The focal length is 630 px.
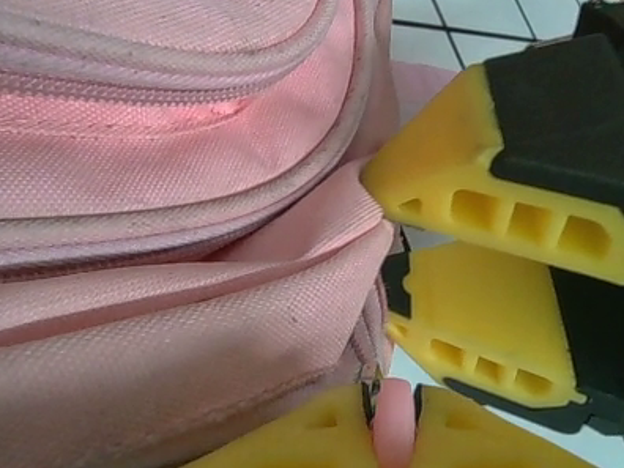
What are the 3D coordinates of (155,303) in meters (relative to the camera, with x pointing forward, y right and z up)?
(0.106, -0.025, -0.011)

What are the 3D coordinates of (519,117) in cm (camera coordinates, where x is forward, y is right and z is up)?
(12.4, 4.3, 2.4)

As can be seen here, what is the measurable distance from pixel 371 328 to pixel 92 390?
0.065 m

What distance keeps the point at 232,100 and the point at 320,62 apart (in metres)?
0.029

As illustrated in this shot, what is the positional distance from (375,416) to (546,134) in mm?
69

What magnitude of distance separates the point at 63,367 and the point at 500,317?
11.2 cm

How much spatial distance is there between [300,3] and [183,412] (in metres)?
0.088

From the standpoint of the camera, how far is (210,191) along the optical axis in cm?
12.1

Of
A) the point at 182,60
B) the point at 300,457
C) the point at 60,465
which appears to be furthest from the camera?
the point at 182,60

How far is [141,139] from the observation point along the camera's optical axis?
0.386ft

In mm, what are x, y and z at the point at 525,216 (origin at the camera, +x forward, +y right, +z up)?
(127, 45, 4)

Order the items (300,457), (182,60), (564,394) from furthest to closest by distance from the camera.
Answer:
(564,394) → (182,60) → (300,457)

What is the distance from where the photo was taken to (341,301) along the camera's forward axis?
12.6 cm

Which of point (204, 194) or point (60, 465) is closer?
point (60, 465)

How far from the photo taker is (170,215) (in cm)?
11.5

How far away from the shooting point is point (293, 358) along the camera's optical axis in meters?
0.119

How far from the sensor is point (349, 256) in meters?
0.128

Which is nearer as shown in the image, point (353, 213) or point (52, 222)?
point (52, 222)

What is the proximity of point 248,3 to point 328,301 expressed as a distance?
6.3cm

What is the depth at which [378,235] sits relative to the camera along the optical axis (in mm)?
136

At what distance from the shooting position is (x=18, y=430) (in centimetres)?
9.1

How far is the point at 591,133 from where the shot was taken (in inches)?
4.68

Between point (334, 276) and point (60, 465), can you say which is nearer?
point (60, 465)
